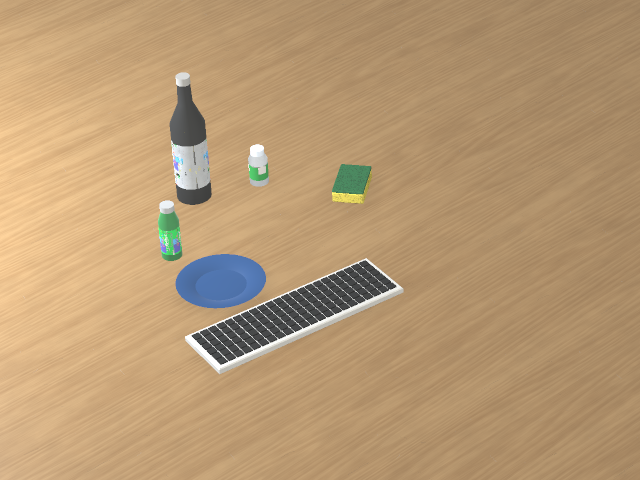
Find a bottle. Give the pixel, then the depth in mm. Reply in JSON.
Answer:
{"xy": [169, 232], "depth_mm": 4035}

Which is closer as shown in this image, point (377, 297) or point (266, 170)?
point (377, 297)

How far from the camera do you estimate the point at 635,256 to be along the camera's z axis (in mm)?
4017

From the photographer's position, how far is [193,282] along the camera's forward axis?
13.130 ft

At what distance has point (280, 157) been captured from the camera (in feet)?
14.374

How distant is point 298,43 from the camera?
479.6 centimetres

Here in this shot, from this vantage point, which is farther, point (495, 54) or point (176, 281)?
point (495, 54)

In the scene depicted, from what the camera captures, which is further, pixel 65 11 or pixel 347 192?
pixel 65 11

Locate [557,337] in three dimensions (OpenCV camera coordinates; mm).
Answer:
(462, 190, 3812)

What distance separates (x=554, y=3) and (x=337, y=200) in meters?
1.010

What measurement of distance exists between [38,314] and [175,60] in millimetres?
1021

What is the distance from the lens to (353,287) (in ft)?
12.945

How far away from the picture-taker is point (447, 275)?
13.100 feet

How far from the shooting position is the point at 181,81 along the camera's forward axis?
409.0cm

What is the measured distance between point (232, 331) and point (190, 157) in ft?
1.620

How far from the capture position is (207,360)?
3.791m

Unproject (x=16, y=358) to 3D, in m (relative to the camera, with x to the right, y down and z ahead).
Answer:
(-0.594, 0.232, 3.835)

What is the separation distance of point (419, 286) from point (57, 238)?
79.0 cm

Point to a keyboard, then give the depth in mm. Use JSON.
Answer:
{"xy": [293, 315], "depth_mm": 3879}
